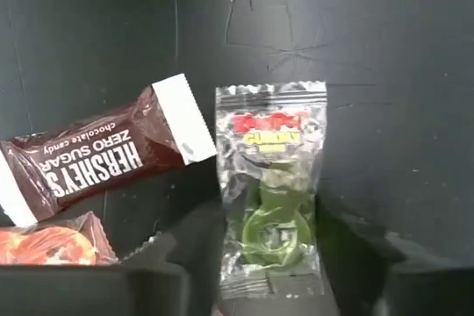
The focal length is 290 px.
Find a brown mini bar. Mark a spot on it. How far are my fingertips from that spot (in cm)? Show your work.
Where the fingertips would meet: pixel (268, 207), depth ≈ 10.9 cm
Brown mini bar: pixel (45, 170), depth ≈ 9.3 cm
Forward = object depth - fingertip depth = 9.3 - 10.9 = -1.6 cm
Right of the fingertips ≈ -7.5 cm
Down from the fingertips ≈ -1.5 cm
Straight-line distance = √(forward² + right² + down²) = √((-1.6)² + (-7.5)² + (-1.5)²) = 7.8 cm
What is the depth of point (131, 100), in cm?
9.8
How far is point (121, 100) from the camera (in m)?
0.098
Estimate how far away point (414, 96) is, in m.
0.102
